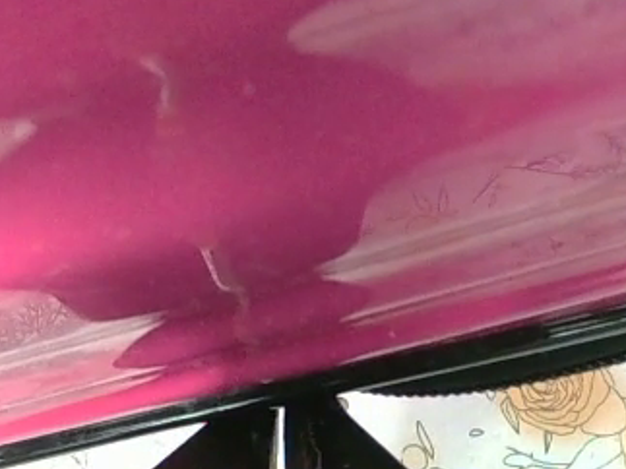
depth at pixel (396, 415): 8.6 in
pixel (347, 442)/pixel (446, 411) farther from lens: pixel (446, 411)
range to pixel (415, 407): 8.6 in
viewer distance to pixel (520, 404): 8.4 in
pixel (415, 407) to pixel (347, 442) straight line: 5.0 in
